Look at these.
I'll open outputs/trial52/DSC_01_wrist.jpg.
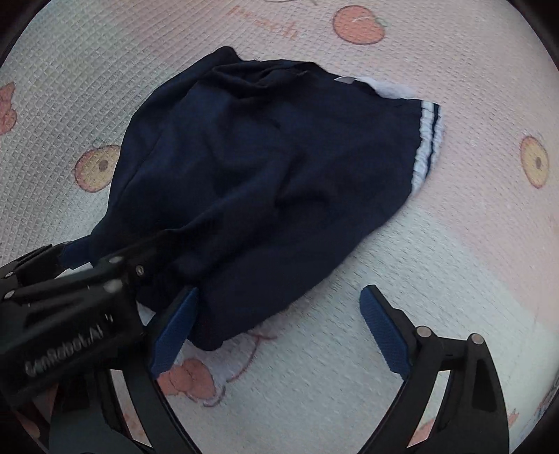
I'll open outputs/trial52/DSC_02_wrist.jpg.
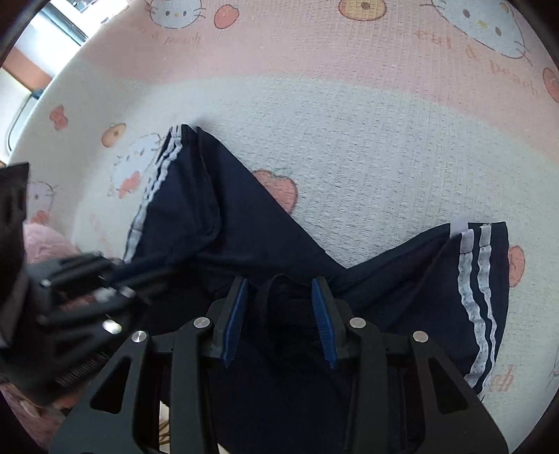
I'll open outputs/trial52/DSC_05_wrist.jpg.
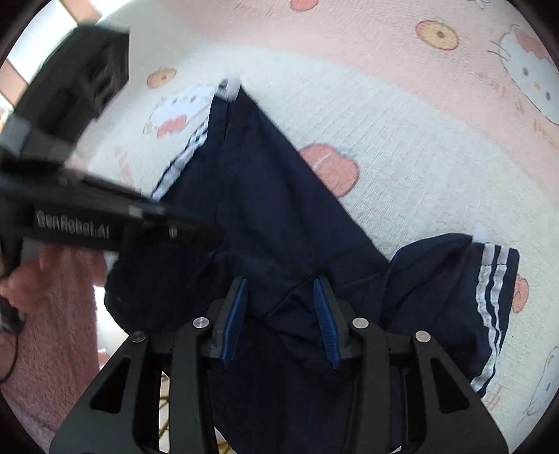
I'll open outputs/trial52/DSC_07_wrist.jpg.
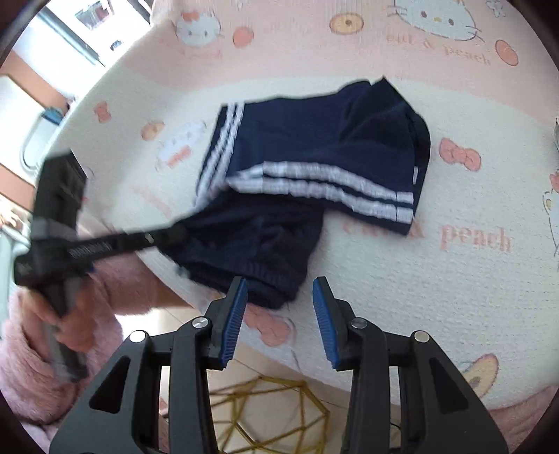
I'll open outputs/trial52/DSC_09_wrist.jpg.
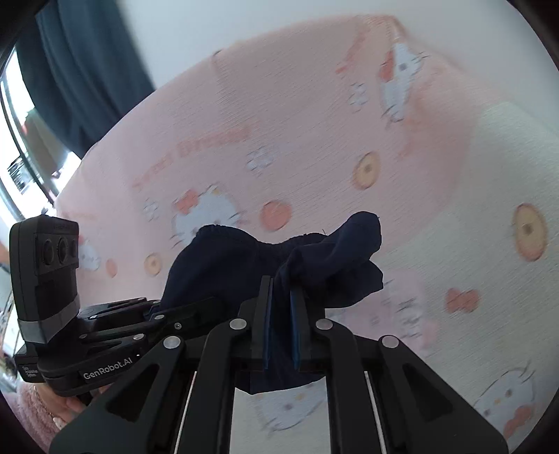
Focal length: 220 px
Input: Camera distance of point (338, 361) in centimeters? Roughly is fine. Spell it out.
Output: six centimetres
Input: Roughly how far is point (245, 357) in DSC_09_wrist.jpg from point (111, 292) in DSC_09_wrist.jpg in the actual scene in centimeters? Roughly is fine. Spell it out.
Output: eighty-three centimetres
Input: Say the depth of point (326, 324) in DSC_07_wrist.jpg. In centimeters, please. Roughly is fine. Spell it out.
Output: nine centimetres
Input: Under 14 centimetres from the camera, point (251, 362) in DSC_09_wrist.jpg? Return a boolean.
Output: true
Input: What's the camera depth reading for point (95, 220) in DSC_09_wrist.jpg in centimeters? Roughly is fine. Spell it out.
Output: fifty-five centimetres
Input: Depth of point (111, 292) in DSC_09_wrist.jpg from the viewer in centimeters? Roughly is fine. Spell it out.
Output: sixty centimetres
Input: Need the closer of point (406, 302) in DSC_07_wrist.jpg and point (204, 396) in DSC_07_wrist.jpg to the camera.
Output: point (204, 396) in DSC_07_wrist.jpg
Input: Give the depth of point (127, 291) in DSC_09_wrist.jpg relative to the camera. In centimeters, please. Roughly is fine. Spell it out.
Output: fifty-eight centimetres
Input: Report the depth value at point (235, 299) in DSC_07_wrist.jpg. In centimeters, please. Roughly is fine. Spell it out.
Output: ten centimetres
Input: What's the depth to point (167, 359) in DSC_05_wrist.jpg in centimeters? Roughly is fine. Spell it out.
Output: six centimetres
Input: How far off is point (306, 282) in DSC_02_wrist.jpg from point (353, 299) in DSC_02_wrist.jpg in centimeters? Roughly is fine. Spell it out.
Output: three centimetres
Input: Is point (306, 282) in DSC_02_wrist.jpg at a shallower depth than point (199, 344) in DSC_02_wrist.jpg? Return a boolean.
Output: false
